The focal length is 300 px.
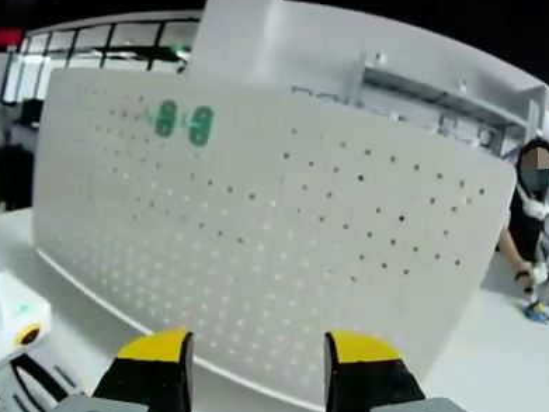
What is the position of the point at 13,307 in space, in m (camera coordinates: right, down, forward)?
(-0.177, 0.073, 0.136)

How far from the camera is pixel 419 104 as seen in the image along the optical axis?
2364 millimetres

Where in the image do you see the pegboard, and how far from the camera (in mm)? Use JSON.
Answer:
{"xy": [281, 255], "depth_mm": 316}

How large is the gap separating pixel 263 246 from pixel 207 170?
4.13 inches

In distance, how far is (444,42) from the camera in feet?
7.172

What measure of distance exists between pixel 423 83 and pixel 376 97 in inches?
21.88

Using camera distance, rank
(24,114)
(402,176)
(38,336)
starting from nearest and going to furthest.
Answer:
(38,336), (402,176), (24,114)

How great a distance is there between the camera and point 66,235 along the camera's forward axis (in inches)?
16.62

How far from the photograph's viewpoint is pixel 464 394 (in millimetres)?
382

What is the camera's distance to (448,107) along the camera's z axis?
2204 mm

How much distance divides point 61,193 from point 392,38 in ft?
9.436

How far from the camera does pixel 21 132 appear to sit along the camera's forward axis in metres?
1.986

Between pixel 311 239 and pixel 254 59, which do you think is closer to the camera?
pixel 311 239

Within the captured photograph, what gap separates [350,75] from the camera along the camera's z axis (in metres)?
2.510

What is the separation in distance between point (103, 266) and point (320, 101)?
1.279 ft

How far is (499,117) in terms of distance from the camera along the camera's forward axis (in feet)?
6.177

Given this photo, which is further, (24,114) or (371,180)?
(24,114)

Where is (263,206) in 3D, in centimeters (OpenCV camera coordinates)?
(-1.2, 0.0, 31.3)
